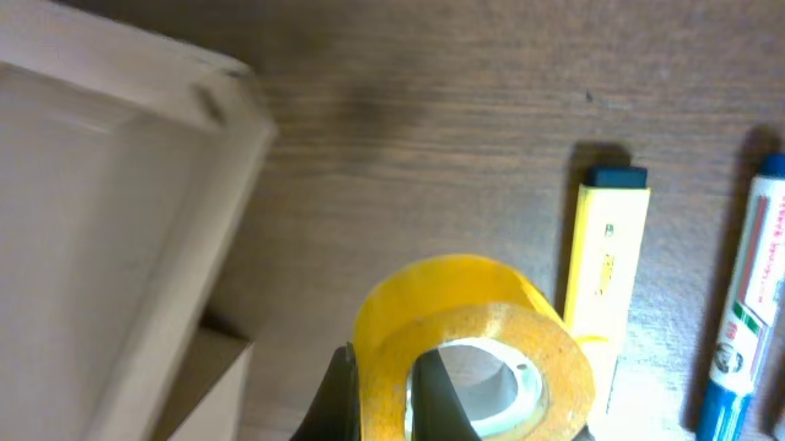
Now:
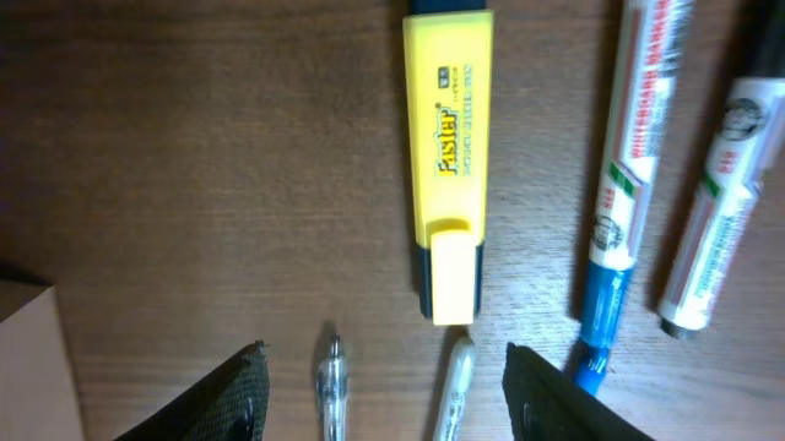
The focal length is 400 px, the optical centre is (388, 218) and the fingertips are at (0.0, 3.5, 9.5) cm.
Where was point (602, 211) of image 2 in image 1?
[725, 339]
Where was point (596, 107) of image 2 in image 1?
[721, 257]
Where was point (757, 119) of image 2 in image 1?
out of view
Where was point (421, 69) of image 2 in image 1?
[592, 222]
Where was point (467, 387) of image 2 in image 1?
out of view
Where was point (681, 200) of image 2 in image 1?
out of view
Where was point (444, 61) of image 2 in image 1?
[612, 220]
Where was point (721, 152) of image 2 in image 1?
out of view
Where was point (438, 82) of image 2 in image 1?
[604, 233]
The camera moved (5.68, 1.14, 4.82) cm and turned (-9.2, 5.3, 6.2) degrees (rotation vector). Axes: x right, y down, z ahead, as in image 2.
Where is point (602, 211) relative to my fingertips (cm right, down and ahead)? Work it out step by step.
Same point in image 1: (725, 339)
Lens distortion: small
Without the rotation = (725, 339) rotated by (9.2, -5.3, -6.2) degrees = (665, 235)
Parallax in x = 665 - 602 = 63 px
Pixels from centre = 665 - 388 = 277 px
Depth = (focal length * move right - pixels from centre * move ahead) / parallax = (400 * 5.68 - 277 * 4.82) / 63 = (2272 - 1335.14) / 63 = 936.86 / 63 = 14.9 cm
Right of the camera = (x - centre x) * depth / focal length = (602 - 388) * 14.9 / 400 = 8.0 cm
Down from the camera = (y - centre y) * depth / focal length = (211 - 218) * 14.9 / 400 = -0.3 cm
Offset = (right, down, depth) - fingertips = (8.0, -0.3, 14.9) - (0.0, 3.5, 9.5) = (8.0, -3.8, 5.4) cm
If I closed now, would that point be between the fingertips? no
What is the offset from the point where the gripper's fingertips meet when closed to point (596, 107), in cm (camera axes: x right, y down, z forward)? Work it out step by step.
Same point in image 1: (721, 257)
Lens distortion: small
Without the rotation = (721, 257) rotated by (9.2, -5.3, -6.2) degrees = (663, 160)
Parallax in x = 663 - 596 = 67 px
Pixels from centre = 663 - 388 = 275 px
Depth = (focal length * move right - pixels from centre * move ahead) / parallax = (400 * 5.68 - 275 * 4.82) / 67 = (2272 - 1325.5) / 67 = 946.5 / 67 = 14.1 cm
Right of the camera: about 7.5 cm
Down from the camera: about -4.0 cm
Offset = (right, down, depth) - fingertips = (7.5, -4.0, 14.1) - (0.0, 3.5, 9.5) = (7.5, -7.5, 4.6) cm
If I closed now, would that point be between the fingertips? no
